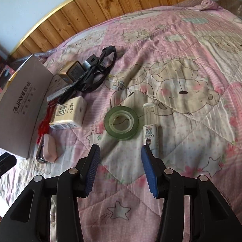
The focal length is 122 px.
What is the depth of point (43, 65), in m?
0.34
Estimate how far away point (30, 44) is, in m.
0.53
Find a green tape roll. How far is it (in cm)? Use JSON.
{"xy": [121, 122], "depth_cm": 17.7}
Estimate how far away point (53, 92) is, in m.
0.32
